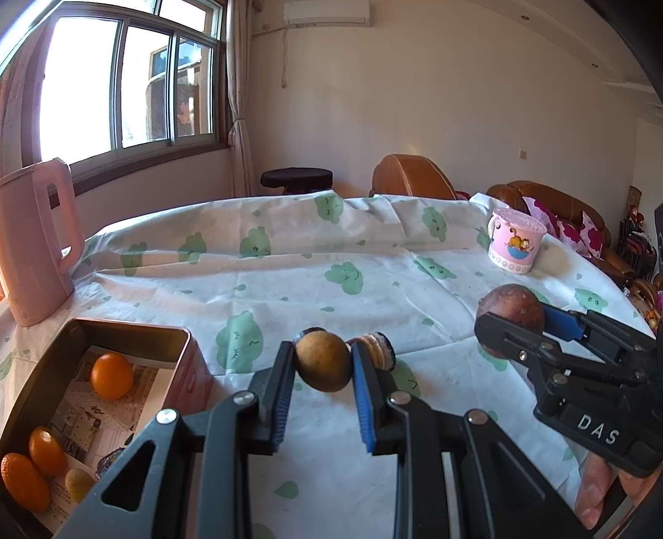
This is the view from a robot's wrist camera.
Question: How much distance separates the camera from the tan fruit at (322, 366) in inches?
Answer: 4 inches.

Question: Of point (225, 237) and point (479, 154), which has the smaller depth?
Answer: Point (225, 237).

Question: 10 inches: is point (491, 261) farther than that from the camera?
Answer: Yes.

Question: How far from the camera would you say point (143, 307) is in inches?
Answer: 9 inches.

